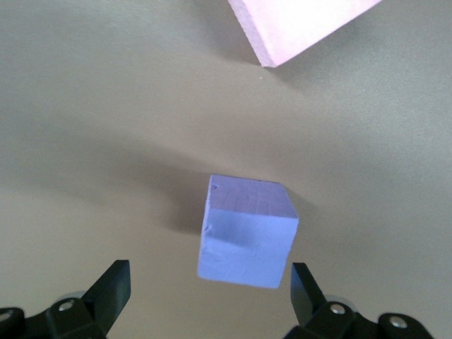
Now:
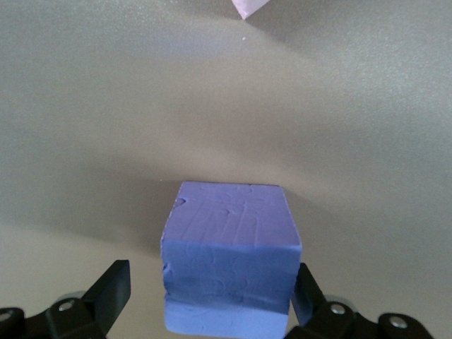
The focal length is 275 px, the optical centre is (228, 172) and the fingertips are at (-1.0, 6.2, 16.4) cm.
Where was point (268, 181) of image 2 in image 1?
[272, 180]
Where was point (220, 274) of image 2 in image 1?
[244, 235]
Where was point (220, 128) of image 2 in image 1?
[239, 138]
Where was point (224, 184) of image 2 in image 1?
[241, 179]
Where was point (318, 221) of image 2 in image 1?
[308, 211]
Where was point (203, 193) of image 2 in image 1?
[228, 183]
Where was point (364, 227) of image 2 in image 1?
[341, 218]
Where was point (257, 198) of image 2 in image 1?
[266, 190]
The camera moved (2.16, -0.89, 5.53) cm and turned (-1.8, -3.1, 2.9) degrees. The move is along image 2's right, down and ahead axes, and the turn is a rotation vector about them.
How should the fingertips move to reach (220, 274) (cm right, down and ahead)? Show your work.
Match in image 1: (244, 235)
Lens distortion: small
Without the rotation = (244, 235) rotated by (1.8, 3.1, -2.9) degrees = (262, 225)
Disparity in y = 225 - 274 = -49 px
Pixels from centre = 225 - 172 = 53 px
Depth = (focal length · move down - pixels from centre · move ahead) / disparity = (275 · (-0.89) - 53 · 5.53) / (-49) = (-244.75 - 293.09) / (-49) = -537.84 / (-49) = 11.0 cm
Right of the camera = (x - centre x) · depth / focal length = (220 - 228) · 11.0 / 275 = -0.3 cm
Down from the camera = (y - centre y) · depth / focal length = (274 - 172) · 11.0 / 275 = 4.1 cm
From the fingertips = (right, down, depth) - fingertips = (-0.3, 4.1, 11.0) - (-1.0, 6.2, 16.4) = (0.7, -2.1, -5.4) cm
Between the fingers? no
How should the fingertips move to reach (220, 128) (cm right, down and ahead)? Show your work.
Match in image 1: (239, 138)
Lens distortion: small
Without the rotation = (239, 138) rotated by (1.8, 3.1, -2.9) degrees = (252, 128)
Disparity in x = 252 - 220 = 32 px
Pixels from centre = 252 - 228 = 24 px
Depth = (focal length · move right - pixels from centre · move ahead) / disparity = (275 · 2.16 - 24 · 5.53) / 32 = (594 - 132.72) / 32 = 461.28 / 32 = 14.4 cm
Right of the camera = (x - centre x) · depth / focal length = (220 - 228) · 14.4 / 275 = -0.4 cm
Down from the camera = (y - centre y) · depth / focal length = (128 - 172) · 14.4 / 275 = -2.3 cm
From the fingertips = (right, down, depth) - fingertips = (-0.4, -2.3, 14.4) - (-1.0, 6.2, 16.4) = (0.6, -8.5, -2.0) cm
Between the fingers? no
